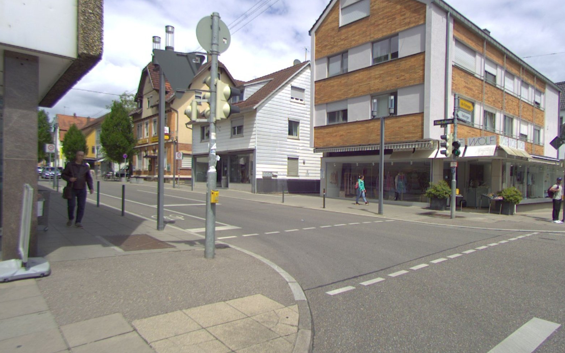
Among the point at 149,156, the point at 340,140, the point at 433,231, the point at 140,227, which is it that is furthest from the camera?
the point at 149,156

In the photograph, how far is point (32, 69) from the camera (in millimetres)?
5151

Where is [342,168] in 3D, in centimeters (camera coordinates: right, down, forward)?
(406, -49, 2396)

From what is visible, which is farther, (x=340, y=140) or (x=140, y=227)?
(x=340, y=140)

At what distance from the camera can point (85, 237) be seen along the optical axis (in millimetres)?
7083

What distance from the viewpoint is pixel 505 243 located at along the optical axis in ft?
27.2

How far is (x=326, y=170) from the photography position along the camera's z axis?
75.6ft

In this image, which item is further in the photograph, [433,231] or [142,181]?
[142,181]

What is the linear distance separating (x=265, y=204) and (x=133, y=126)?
35.0m

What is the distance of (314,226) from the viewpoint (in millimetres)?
10337

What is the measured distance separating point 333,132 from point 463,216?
9141mm

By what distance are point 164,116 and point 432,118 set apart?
41.8ft

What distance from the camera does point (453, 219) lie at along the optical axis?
41.6ft

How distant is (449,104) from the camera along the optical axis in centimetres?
1767

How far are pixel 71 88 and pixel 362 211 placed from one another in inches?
451

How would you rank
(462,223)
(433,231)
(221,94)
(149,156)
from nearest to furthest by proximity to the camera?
(221,94) → (433,231) → (462,223) → (149,156)

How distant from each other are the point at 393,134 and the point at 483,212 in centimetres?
545

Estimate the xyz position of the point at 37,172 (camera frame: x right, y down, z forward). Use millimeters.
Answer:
(-3549, -57, 5204)

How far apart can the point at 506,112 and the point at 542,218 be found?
10244 mm

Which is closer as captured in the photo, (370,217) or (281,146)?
(370,217)

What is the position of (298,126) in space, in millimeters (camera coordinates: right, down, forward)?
(1236, -3777, 28152)

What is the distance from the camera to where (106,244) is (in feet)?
21.4

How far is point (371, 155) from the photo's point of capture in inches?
802
